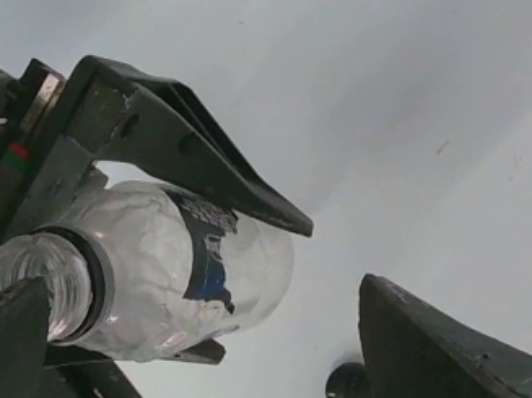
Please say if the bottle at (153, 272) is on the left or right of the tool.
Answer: left
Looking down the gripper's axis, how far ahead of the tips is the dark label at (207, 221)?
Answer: 5.1 cm
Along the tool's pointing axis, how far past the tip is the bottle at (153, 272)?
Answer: 2.5 cm
